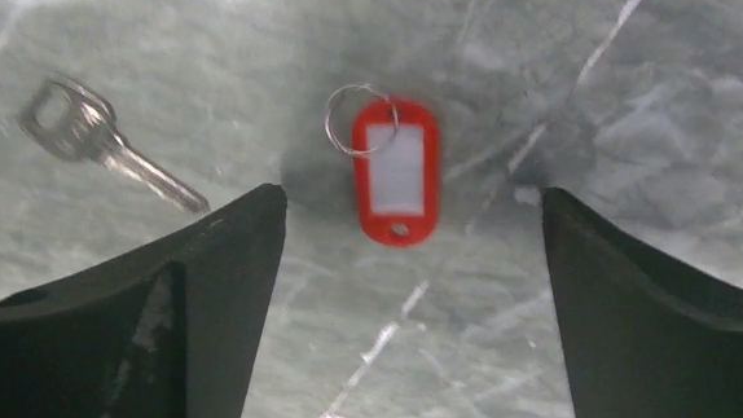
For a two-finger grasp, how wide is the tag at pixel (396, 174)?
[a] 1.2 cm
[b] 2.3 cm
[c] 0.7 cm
[b]
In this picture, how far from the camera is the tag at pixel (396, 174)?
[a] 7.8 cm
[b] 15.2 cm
[b]
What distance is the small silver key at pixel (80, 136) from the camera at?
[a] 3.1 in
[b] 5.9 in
[b]
